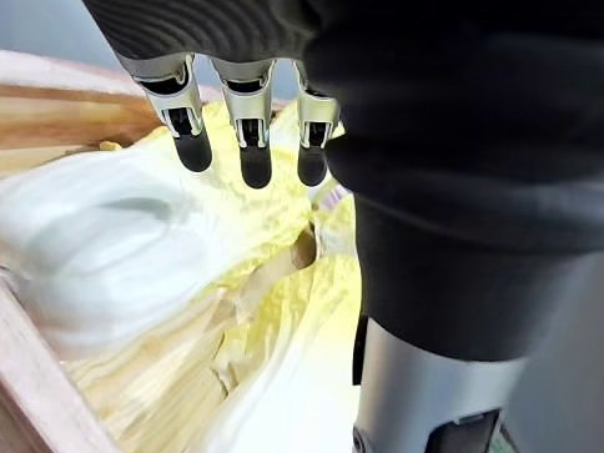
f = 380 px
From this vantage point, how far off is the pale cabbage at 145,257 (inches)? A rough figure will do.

7

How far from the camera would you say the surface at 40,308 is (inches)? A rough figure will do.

6

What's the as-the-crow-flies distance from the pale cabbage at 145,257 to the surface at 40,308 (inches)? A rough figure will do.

2

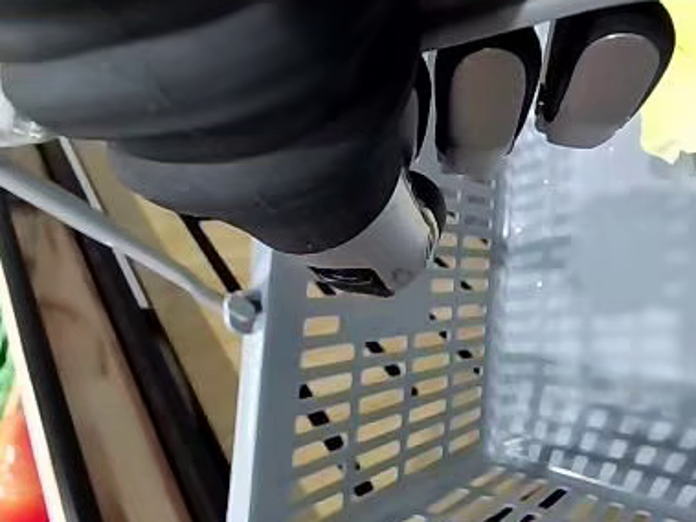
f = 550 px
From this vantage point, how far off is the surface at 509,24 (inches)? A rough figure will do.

3

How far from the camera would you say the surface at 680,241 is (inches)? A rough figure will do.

12

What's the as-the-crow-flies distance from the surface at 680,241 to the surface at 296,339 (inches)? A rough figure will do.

9

